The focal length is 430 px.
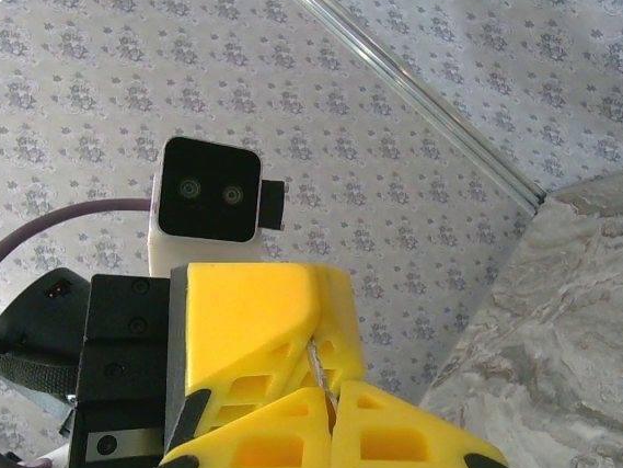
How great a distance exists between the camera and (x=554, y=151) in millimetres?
749

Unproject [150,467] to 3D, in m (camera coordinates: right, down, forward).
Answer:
(-0.055, 0.080, 0.145)

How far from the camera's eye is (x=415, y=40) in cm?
75.1

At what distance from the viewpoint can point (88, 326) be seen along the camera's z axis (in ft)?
0.488

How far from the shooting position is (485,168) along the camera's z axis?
2.822 feet

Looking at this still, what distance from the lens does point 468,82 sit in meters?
0.753

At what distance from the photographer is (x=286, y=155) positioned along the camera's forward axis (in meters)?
0.778

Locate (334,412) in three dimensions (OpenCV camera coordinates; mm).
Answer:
(4, 32, 77)

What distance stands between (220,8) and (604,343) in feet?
2.608

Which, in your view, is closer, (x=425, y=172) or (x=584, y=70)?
(x=584, y=70)

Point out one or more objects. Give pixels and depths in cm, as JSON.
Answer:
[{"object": "key", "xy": [315, 361], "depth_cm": 10.3}]

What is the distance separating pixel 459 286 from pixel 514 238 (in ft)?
0.537

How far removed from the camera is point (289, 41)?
2.640 ft

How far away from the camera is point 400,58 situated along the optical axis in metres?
0.813

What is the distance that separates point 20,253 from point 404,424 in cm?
75.5

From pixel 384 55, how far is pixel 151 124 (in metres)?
0.446

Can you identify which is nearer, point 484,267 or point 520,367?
point 520,367
